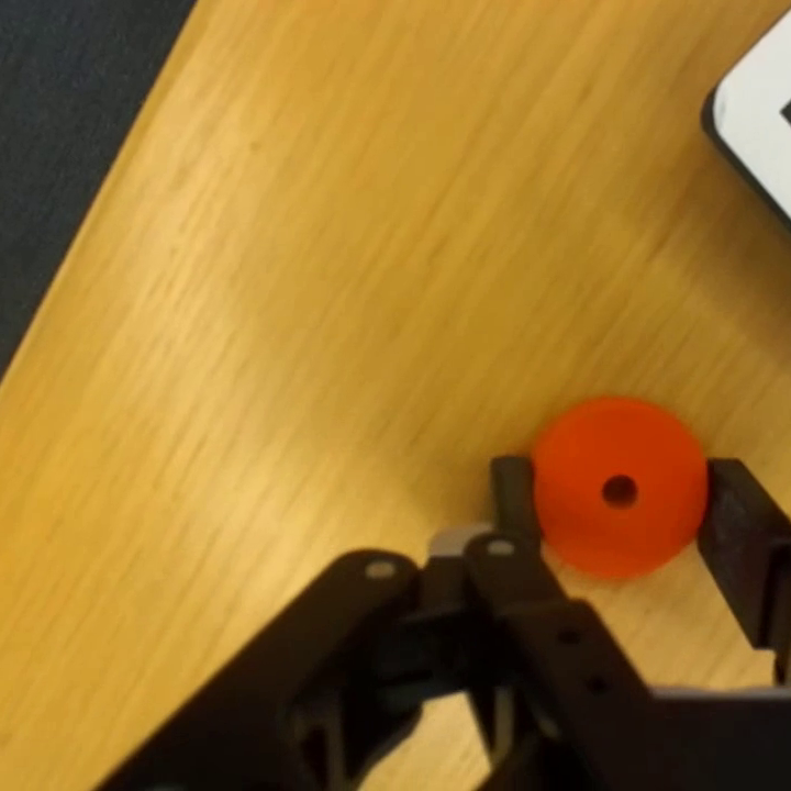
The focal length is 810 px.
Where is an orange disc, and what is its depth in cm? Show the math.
Position in the image: (619, 454)
Opposite edges: (616, 397), (625, 577)
Apparent span = √((625 − 616)² + (577 − 397)²) = 180 px
Physical span ≈ 3.5 cm
Distance from the camera = focal length × physical span / apparent span = 810 × 3.5 / 180 = 15.8 cm
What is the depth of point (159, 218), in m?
0.17
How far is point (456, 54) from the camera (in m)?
0.16
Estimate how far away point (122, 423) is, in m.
0.17
